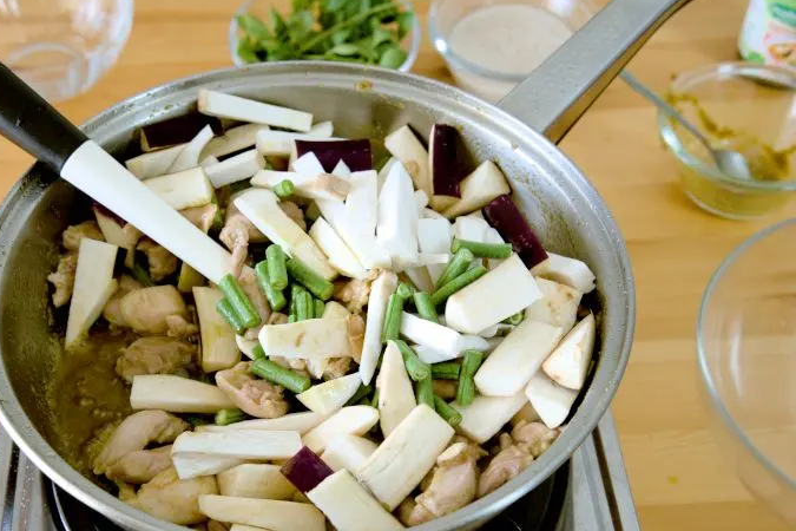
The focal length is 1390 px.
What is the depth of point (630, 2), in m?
0.70
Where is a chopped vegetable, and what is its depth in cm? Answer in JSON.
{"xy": [241, 444], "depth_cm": 60.8}
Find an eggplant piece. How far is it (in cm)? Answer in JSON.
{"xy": [177, 130], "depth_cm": 69.8}
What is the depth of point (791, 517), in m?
0.68
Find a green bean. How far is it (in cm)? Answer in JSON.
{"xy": [281, 375], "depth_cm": 62.6}
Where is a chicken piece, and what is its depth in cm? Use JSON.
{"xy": [175, 497], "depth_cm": 59.9}
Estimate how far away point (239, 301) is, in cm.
63.9
